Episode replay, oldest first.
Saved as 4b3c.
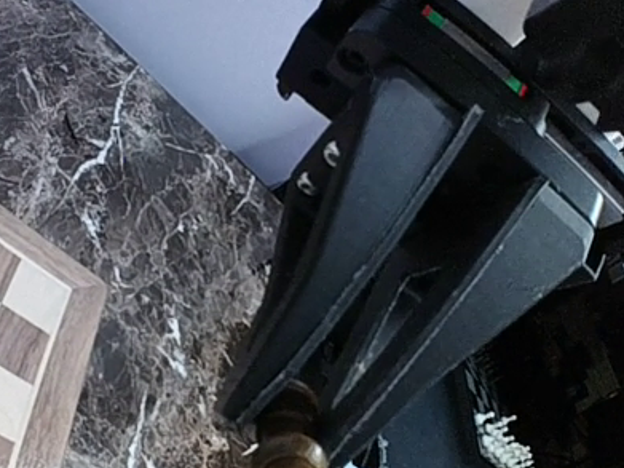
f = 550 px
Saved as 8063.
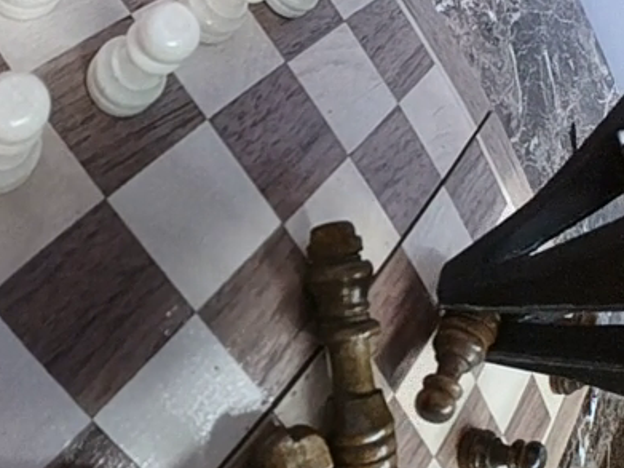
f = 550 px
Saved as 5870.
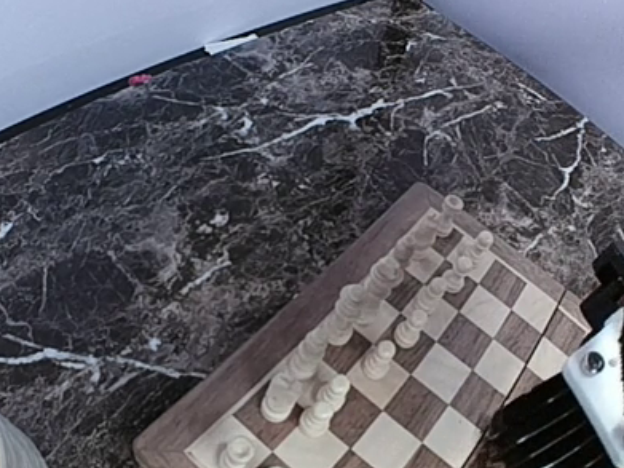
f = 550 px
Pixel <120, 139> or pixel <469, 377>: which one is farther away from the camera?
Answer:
Pixel <120, 139>
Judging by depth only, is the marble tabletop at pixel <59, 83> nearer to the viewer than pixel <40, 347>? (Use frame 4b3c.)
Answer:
No
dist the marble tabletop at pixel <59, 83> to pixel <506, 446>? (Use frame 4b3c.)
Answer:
28.3 in
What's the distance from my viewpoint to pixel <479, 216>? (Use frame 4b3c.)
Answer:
4.7 in
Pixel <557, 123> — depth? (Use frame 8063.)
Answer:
12.2 in
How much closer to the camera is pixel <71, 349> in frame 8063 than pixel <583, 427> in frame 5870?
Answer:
1.6 in
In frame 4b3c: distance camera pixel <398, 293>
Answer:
4.8 in
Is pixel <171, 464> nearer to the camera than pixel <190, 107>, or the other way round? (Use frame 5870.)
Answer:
Pixel <171, 464>
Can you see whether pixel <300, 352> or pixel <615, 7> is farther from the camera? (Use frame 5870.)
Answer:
Pixel <615, 7>
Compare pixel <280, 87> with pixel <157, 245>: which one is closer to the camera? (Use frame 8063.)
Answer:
Pixel <157, 245>
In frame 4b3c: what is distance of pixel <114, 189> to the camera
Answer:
15.0 in
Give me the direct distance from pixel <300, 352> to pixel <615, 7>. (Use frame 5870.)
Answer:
22.7 in
